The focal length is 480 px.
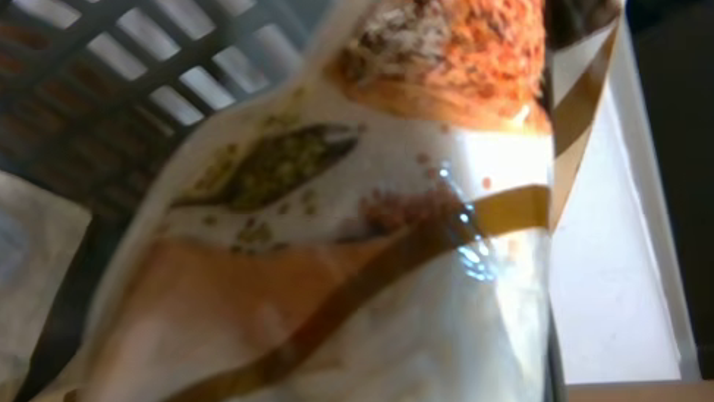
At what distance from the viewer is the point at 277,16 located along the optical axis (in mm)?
196

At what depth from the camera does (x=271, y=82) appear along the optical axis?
22.5 centimetres

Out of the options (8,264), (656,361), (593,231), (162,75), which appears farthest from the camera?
(656,361)

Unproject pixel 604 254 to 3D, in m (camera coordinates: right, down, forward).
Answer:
(0.265, 0.057, 0.505)

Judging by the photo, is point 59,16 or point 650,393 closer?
point 59,16

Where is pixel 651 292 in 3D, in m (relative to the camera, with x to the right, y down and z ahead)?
(0.347, 0.108, 0.555)

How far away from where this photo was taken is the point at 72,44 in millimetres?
212

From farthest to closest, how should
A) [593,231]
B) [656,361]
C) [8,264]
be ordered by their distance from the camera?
[656,361], [593,231], [8,264]

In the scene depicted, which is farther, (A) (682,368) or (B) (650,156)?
(A) (682,368)

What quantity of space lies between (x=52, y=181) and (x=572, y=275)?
20.14 inches

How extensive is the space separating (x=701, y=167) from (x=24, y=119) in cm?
55.9

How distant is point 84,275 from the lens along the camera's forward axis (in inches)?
12.60

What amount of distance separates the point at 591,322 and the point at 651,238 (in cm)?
17.8

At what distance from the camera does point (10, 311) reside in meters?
0.288

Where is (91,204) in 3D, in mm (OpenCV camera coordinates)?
(-173, 2, 311)

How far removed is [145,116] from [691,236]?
0.579 m

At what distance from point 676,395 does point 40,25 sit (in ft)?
2.928

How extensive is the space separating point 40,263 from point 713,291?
2.460 ft

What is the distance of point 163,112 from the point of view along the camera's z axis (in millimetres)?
244

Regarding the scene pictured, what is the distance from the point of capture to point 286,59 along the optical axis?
0.214 m

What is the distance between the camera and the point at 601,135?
15.10 inches

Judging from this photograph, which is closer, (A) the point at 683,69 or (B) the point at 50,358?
(B) the point at 50,358

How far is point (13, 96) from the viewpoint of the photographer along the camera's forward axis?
0.773ft
